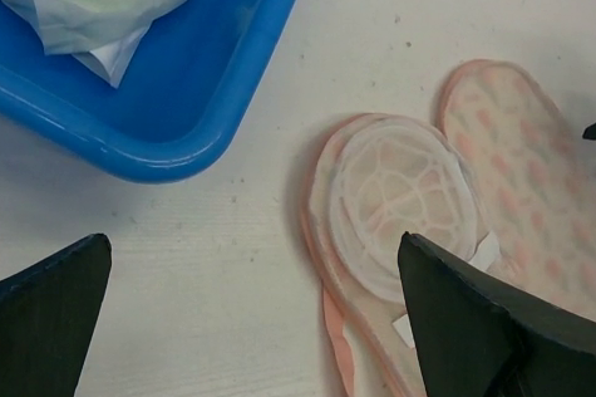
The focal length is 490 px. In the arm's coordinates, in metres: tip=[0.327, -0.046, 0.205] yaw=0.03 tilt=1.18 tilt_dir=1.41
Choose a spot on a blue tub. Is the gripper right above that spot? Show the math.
Blue tub: pixel (255, 65)
Going straight down, the gripper lands at: (143, 274)
Error right in the picture ≈ 0.026 m
Error up in the picture ≈ 0.098 m
Picture right, in the arm's axes = (cos(yaw), sin(yaw)) = (cos(0.03), sin(0.03)) = (1.000, 0.030)
Picture up, in the arm's axes = (-sin(yaw), cos(yaw)) = (-0.030, 1.000)
Move = error right × picture right + error up × picture up = 0.026 × (1.000, 0.030) + 0.098 × (-0.030, 1.000) = (0.023, 0.099) m
New position = tip + move = (0.327, -0.046) + (0.023, 0.099) = (0.350, 0.053) m
Length of the move = √(0.023² + 0.099²) = 0.102 m
Lined up (within 0.02 m)? 0.102 ≥ 0.02, so no
